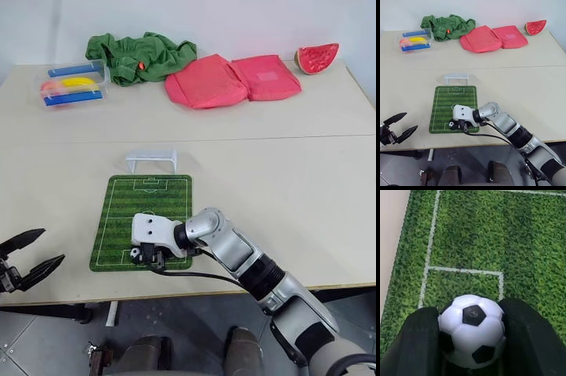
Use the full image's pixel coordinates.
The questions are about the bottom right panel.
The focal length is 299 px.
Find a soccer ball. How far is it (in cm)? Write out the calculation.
Pixel: (473, 330)
Edge pixels: (469, 294), (474, 368)
Size in the image = sqrt((474 - 469)^2 + (368 - 294)^2) = 74 px
Actual size: about 2.1 cm
Depth = focal length * actual size / size in the image = 299 * 2.1 / 74 = 8.5 cm
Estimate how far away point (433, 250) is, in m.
0.12
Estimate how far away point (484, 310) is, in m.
0.08
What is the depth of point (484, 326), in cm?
8.0
